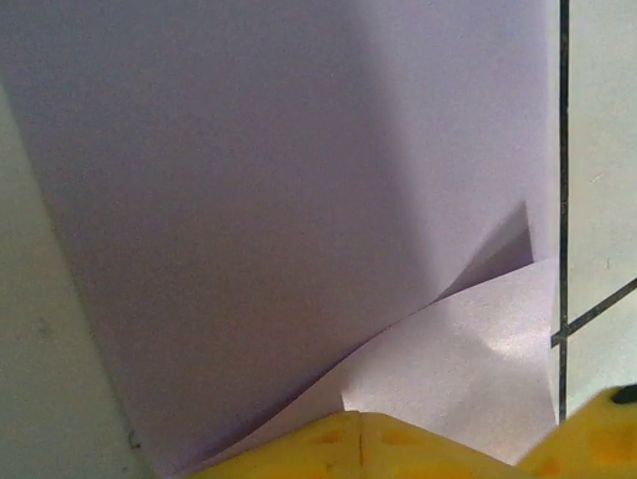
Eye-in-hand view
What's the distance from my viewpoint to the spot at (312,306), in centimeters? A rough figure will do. 8 cm
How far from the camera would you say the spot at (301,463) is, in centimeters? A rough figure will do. 7 cm
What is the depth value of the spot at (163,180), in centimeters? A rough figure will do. 7 cm
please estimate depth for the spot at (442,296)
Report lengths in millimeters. 102 mm
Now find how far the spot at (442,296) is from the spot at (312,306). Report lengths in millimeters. 33 mm
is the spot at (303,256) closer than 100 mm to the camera Yes
